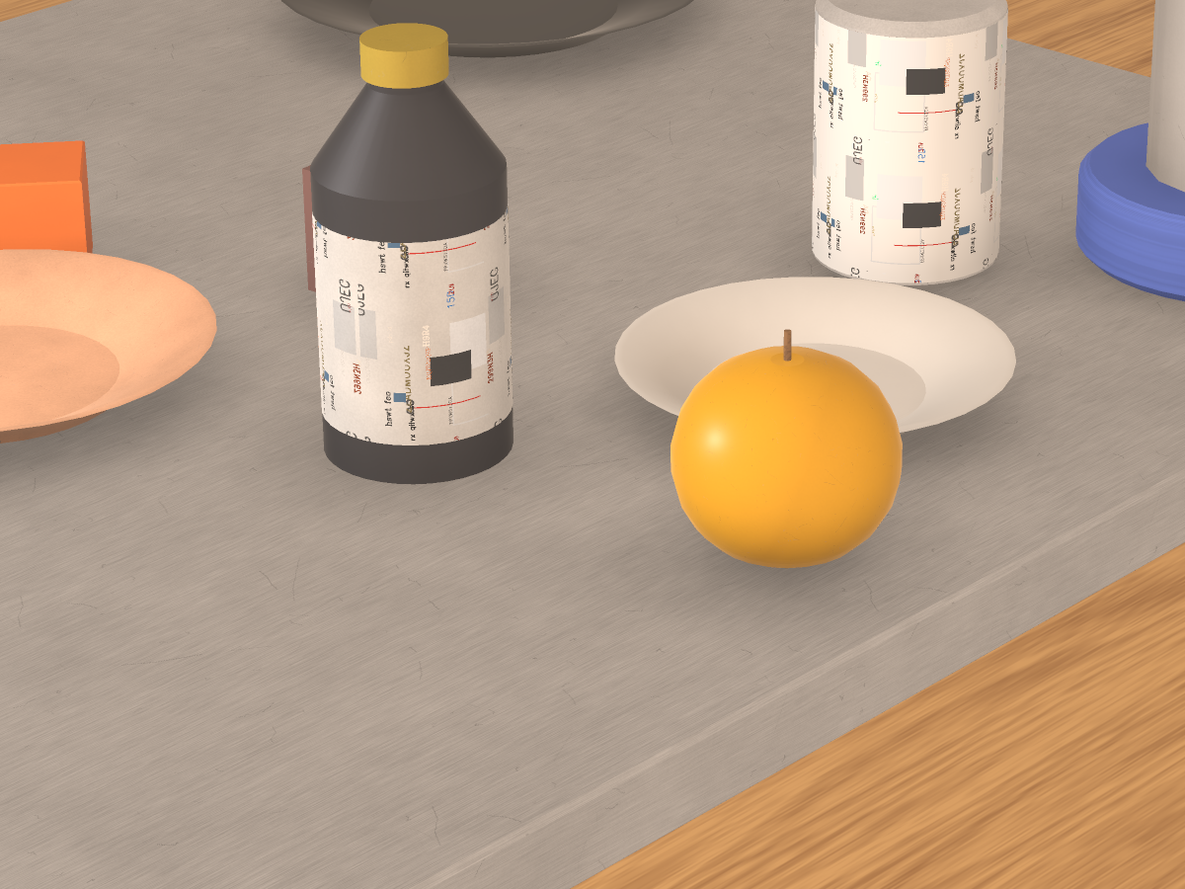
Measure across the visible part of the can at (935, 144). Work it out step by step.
True span: about 7.3 cm
Edge pixels: (814, 143), (1002, 145)
Span in pixels = sqrt((1002 - 814)^2 + (145 - 143)^2) = 188 px
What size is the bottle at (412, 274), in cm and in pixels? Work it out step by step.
True span: about 15.9 cm
Edge pixels: (402, 23), (421, 483)
Span in pixels = sqrt((421 - 402)^2 + (483 - 23)^2) = 460 px
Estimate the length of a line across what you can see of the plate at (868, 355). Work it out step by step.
True span: about 14.5 cm
Edge pixels: (621, 334), (1014, 368)
Span in pixels = sqrt((1014 - 621)^2 + (368 - 334)^2) = 394 px
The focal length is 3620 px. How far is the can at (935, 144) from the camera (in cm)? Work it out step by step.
Depth = focal length * true span / span in pixels = 3620 * 7.3 / 188 = 140.6 cm
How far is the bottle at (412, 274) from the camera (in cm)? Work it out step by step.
Depth = focal length * true span / span in pixels = 3620 * 15.9 / 460 = 125.1 cm
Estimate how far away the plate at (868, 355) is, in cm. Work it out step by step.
Depth = focal length * true span / span in pixels = 3620 * 14.5 / 394 = 133.2 cm
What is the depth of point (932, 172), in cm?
138.5
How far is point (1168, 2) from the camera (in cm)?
138.6
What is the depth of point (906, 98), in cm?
137.2
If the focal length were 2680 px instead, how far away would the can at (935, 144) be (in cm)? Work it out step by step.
Depth = focal length * true span / span in pixels = 2680 * 7.3 / 188 = 104.1 cm
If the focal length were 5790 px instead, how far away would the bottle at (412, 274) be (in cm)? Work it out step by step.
Depth = focal length * true span / span in pixels = 5790 * 15.9 / 460 = 200.1 cm
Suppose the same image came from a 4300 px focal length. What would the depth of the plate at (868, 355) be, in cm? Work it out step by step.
Depth = focal length * true span / span in pixels = 4300 * 14.5 / 394 = 158.2 cm
